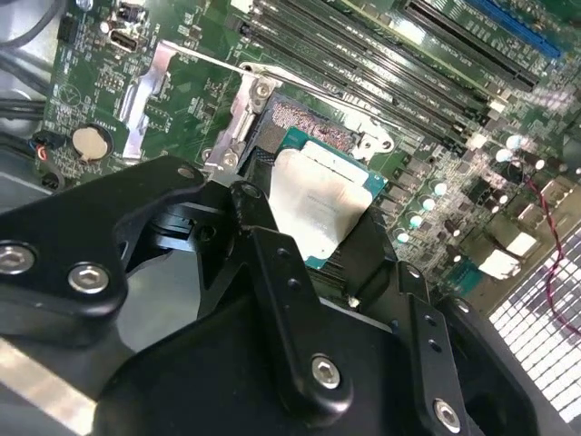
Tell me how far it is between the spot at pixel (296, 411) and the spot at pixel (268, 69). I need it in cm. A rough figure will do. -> 18 cm.
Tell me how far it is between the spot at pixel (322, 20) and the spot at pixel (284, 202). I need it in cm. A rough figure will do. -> 11 cm.
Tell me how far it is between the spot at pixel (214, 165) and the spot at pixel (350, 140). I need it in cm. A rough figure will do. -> 8 cm.
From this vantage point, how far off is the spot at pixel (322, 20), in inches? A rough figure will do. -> 7 in.
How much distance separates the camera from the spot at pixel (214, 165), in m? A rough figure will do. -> 0.22 m.
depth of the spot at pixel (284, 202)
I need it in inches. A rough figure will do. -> 6 in.
